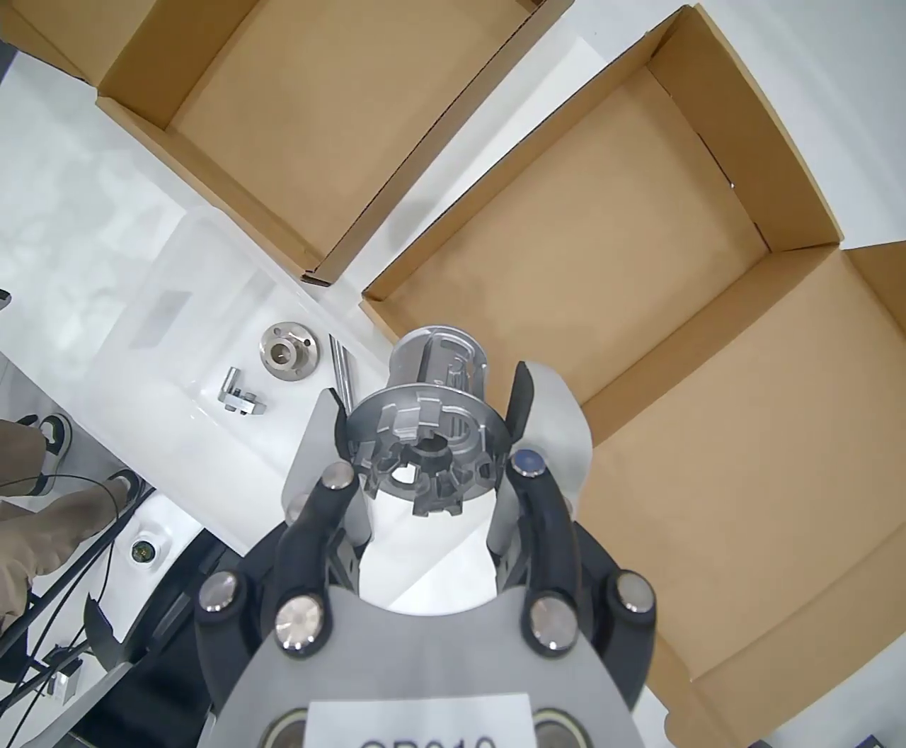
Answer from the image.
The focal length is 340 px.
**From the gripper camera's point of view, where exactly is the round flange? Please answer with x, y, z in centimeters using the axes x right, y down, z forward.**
[-14.8, -1.4, 32.5]

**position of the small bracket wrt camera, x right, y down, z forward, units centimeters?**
[-19.6, 2.8, 32.3]

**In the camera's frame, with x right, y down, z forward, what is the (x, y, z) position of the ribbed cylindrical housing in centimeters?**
[-0.2, 1.7, 10.3]

